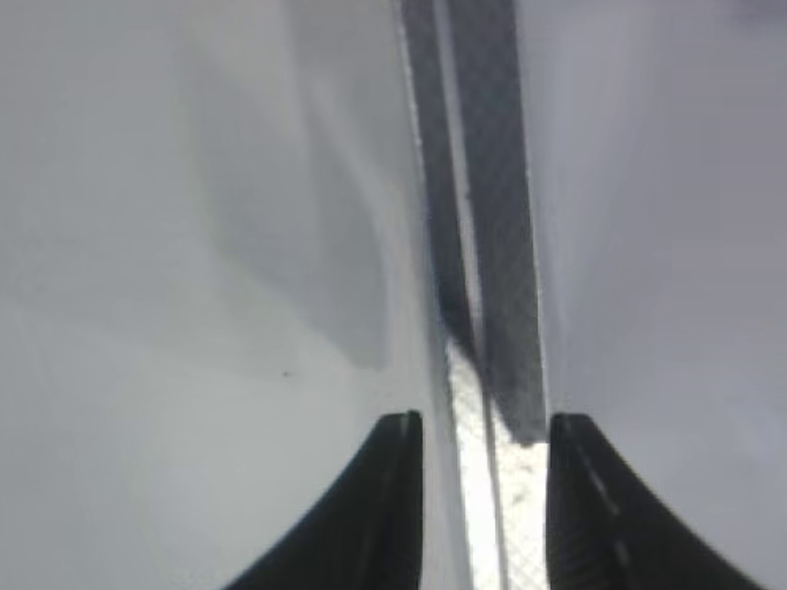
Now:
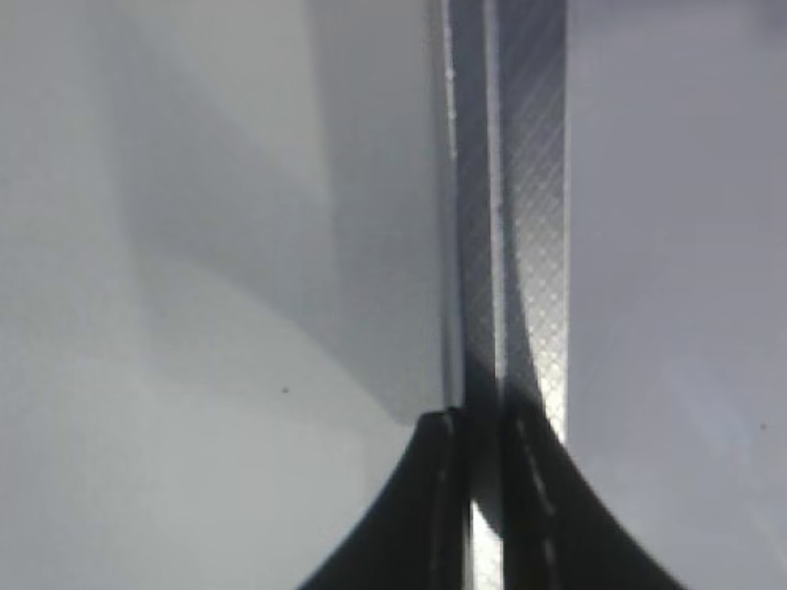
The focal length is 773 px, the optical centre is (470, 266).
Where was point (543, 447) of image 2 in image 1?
on the gripper
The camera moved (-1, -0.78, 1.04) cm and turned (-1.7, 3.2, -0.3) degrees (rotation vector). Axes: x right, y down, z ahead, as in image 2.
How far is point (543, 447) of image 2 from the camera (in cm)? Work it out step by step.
In image 1: it moves with the camera, so can't triangulate
Depth ≈ 10.3 cm
